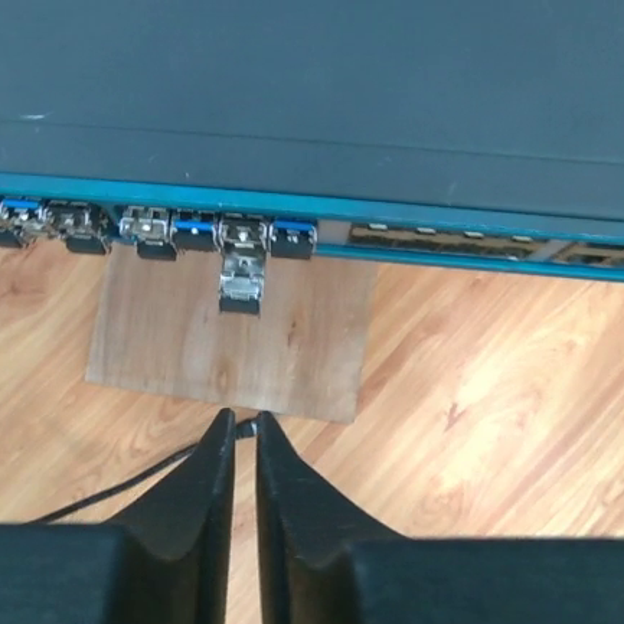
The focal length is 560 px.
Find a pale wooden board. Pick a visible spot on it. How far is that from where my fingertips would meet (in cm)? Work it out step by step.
Where the fingertips would meet: pixel (244, 427), depth ~ 14.9 cm
Pale wooden board: pixel (163, 339), depth ~ 46.5 cm
Forward = object depth - fingertip depth = 46.5 - 14.9 = 31.6 cm
Right of the fingertips ~ -6.9 cm
Down from the fingertips ~ -2.9 cm
Total distance = sqrt(forward**2 + right**2 + down**2) = sqrt(31.6**2 + (-6.9)**2 + (-2.9)**2) = 32.5 cm
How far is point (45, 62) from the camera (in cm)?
16.3
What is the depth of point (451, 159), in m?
0.152
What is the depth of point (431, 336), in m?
0.460
